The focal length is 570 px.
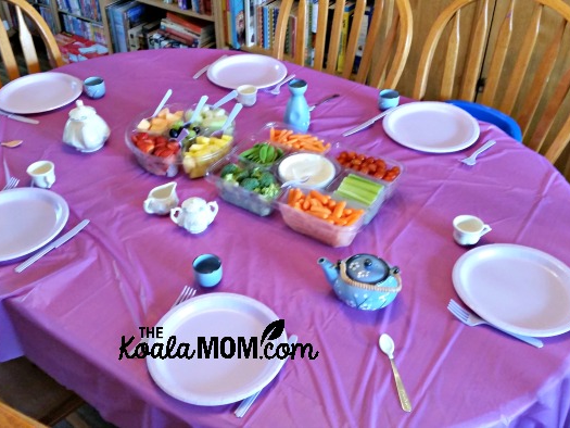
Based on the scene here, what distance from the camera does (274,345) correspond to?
962 millimetres

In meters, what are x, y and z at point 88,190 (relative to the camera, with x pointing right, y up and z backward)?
(-0.45, 0.05, -1.30)

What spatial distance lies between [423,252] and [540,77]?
2.60ft

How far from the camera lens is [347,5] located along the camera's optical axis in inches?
89.5

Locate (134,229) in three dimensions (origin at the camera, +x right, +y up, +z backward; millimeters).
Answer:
(-320, -33, -1195)

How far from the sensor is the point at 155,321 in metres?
1.01

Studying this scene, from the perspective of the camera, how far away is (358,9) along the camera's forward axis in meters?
1.82

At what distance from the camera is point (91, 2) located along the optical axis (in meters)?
3.11

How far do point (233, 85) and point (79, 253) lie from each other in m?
0.76

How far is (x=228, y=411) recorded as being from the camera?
2.87 feet

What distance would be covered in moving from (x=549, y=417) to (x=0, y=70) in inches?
134

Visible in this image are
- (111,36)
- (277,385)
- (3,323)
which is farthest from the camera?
(111,36)

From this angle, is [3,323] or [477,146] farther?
[477,146]

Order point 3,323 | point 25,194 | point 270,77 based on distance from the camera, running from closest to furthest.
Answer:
point 3,323, point 25,194, point 270,77

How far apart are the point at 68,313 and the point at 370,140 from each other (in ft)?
2.74

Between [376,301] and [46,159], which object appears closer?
[376,301]

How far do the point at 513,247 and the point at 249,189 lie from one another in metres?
0.54

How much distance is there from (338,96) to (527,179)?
1.86 ft

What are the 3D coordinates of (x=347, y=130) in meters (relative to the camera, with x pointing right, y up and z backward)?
(0.16, 0.22, -1.49)

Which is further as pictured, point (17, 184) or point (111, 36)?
point (111, 36)

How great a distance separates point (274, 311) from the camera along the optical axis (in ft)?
3.37

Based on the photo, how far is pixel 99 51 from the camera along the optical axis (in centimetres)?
318

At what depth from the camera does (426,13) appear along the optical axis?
208 centimetres
